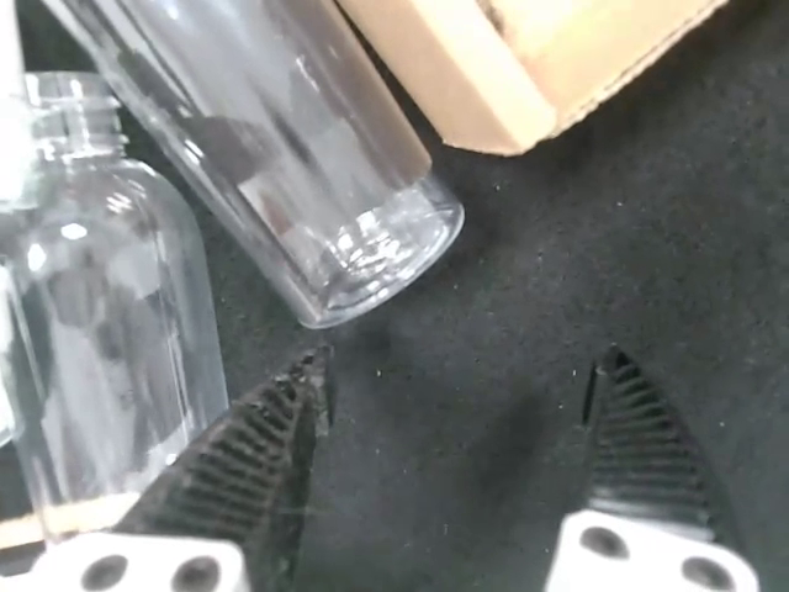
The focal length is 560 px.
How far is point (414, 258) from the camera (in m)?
0.101
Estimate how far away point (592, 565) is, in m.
0.071
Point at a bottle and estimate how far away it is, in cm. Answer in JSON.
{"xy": [261, 95], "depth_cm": 9.3}
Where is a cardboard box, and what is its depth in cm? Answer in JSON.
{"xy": [502, 73], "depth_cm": 7.7}
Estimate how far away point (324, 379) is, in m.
0.118
